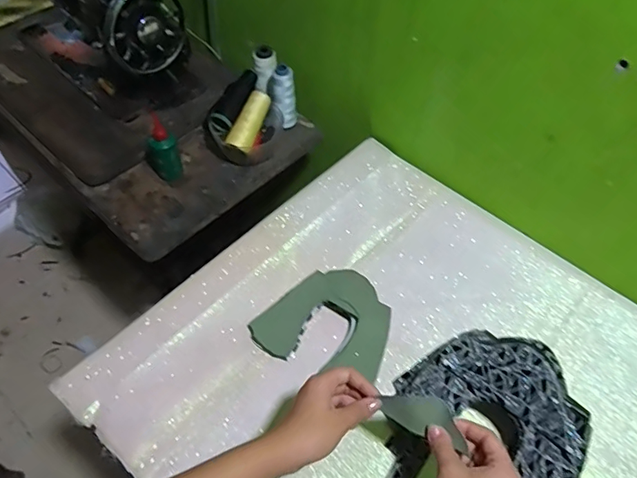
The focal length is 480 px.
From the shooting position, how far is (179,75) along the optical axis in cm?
90.4

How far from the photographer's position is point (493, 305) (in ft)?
2.210

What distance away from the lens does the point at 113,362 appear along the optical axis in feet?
1.971

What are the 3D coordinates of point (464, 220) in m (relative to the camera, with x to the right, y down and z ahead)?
(0.227, -0.028, 0.756)

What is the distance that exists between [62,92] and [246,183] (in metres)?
0.402

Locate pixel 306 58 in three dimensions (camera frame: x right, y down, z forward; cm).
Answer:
(-2.2, -32.1, 86.1)

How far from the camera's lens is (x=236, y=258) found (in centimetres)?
70.0

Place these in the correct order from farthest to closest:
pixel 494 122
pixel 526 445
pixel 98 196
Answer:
pixel 98 196, pixel 494 122, pixel 526 445

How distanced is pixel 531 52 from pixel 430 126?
209mm

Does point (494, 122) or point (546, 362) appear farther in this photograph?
point (494, 122)

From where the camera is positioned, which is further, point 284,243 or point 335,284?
point 284,243

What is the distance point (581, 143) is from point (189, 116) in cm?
62.6

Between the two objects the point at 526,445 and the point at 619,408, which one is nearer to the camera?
the point at 526,445

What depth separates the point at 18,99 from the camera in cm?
86.9

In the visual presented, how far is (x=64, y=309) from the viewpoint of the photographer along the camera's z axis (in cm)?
147.8

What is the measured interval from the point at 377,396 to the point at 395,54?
490 millimetres

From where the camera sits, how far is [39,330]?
56.31 inches

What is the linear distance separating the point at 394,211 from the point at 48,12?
0.901 meters

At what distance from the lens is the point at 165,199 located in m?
0.773

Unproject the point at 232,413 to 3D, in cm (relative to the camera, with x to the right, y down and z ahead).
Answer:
(-10.3, 21.0, 58.2)

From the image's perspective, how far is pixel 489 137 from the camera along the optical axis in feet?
2.270

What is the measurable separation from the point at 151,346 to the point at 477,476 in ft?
1.349

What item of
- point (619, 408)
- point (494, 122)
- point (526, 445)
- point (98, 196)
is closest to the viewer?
point (526, 445)
